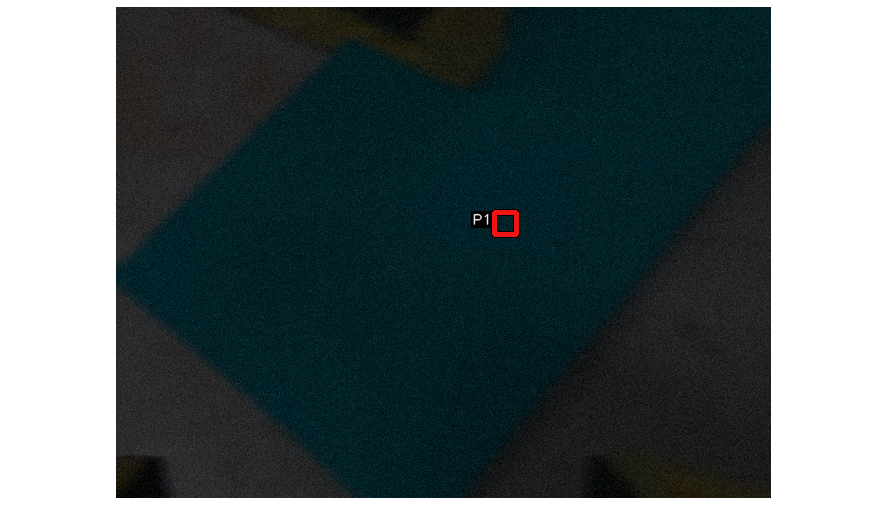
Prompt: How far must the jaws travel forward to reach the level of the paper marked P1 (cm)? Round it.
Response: 9

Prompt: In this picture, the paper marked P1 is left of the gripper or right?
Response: right

